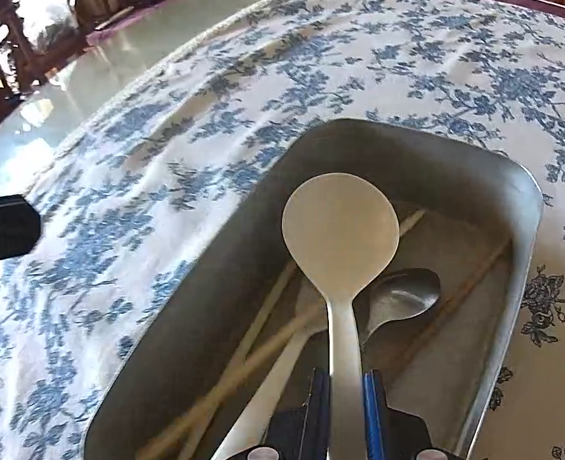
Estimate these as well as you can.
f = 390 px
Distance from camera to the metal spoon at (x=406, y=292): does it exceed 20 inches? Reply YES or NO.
NO
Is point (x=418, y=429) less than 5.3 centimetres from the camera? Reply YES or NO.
NO
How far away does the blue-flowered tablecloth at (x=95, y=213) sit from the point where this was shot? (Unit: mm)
~294 millimetres
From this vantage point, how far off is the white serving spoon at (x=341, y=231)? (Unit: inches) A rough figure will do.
~6 inches
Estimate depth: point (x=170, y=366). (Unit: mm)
~152 millimetres
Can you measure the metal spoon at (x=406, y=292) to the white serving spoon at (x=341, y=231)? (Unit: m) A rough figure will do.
~0.05 metres
